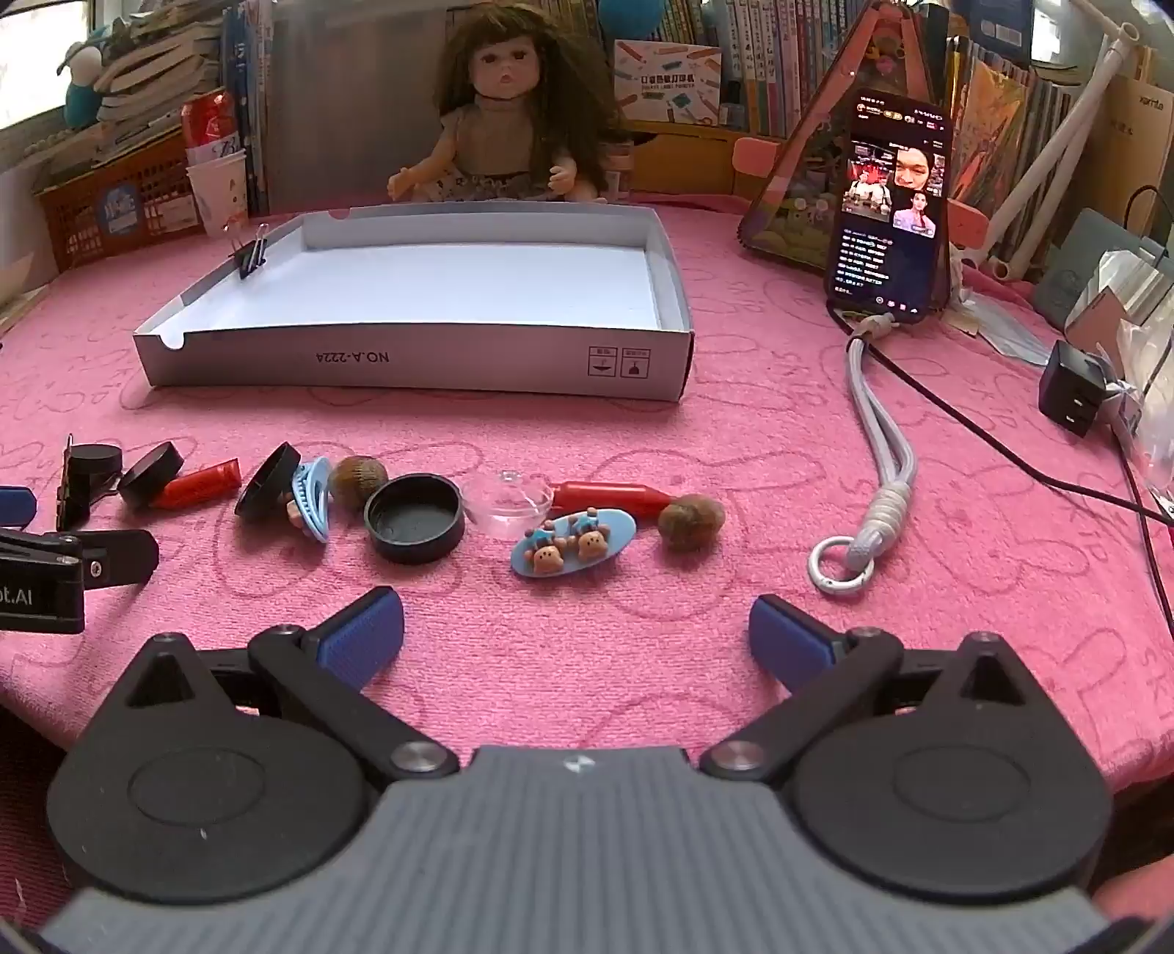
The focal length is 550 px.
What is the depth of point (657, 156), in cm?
52.3
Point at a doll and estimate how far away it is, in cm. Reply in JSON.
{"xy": [507, 111], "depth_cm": 43.6}
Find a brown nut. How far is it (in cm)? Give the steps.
Position in the image: (690, 522)
Endpoints: (660, 533), (724, 512)
Size in pixels = √((724 - 660)² + (533 - 512)²) = 67 px
True size ≈ 2.2 cm
Depth = focal length × true size / size in pixels = 550 × 2.2 / 67 = 18.1 cm
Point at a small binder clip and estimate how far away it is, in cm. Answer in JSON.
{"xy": [252, 254], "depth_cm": 32.6}
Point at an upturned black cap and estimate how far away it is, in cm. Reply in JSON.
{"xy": [415, 518], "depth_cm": 18.0}
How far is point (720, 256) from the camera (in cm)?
41.3
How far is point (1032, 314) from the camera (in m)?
0.421
